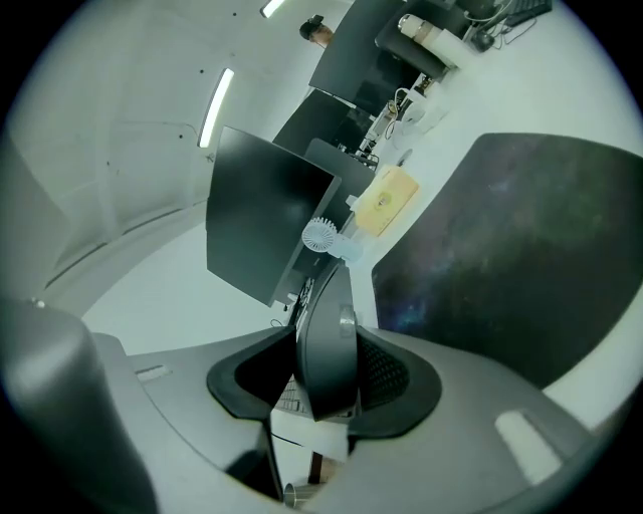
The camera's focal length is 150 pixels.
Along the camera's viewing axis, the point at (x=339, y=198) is 0.492 m out.
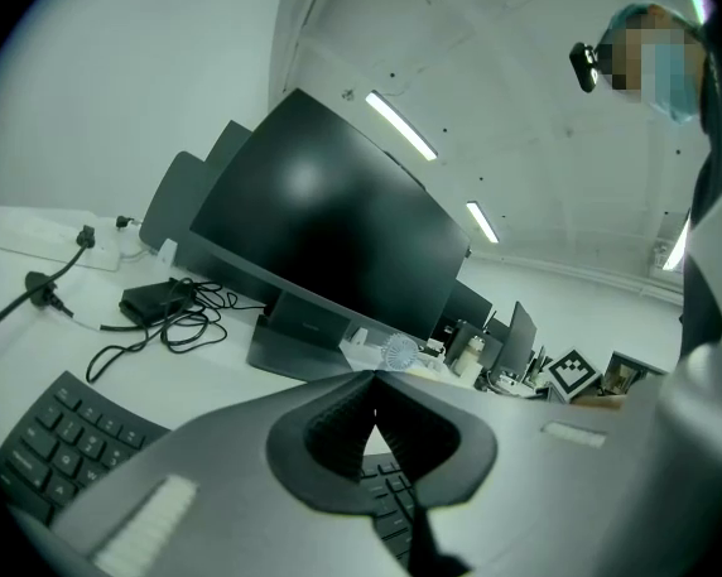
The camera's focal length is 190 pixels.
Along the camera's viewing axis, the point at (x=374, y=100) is 1.658 m out.
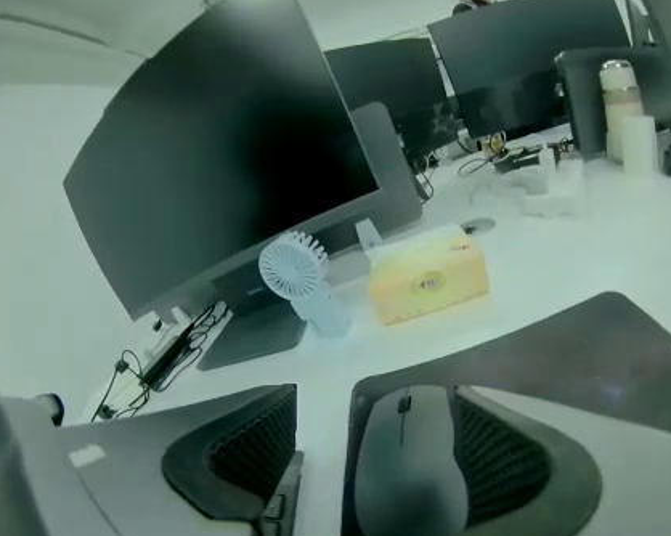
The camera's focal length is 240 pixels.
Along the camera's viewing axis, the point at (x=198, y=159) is 0.275 m out.
